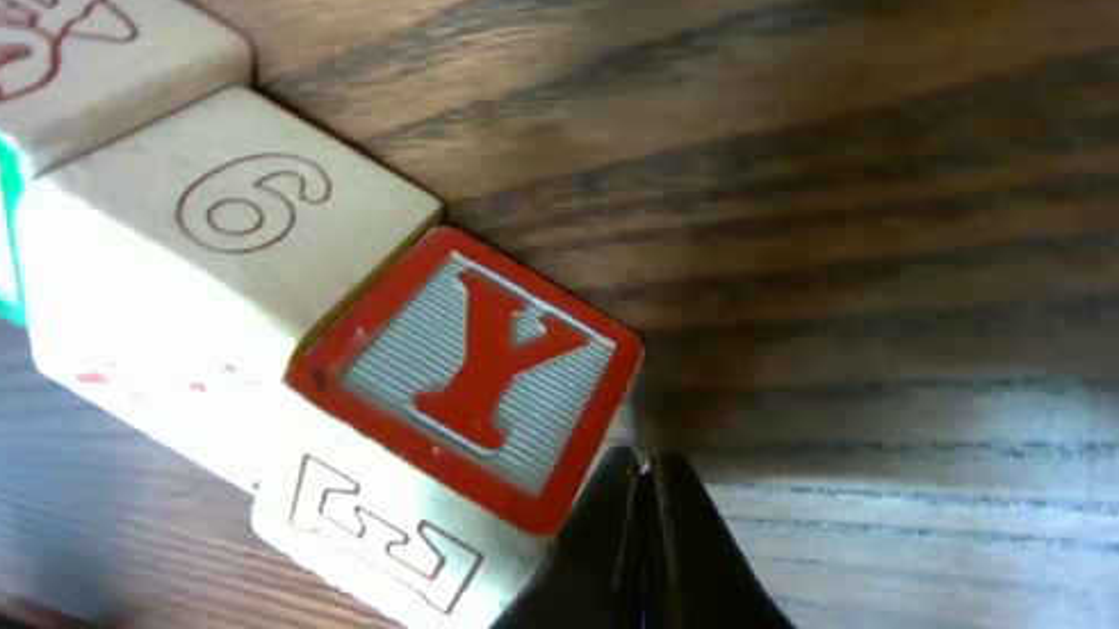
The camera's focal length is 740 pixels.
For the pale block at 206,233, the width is 3.1 cm.
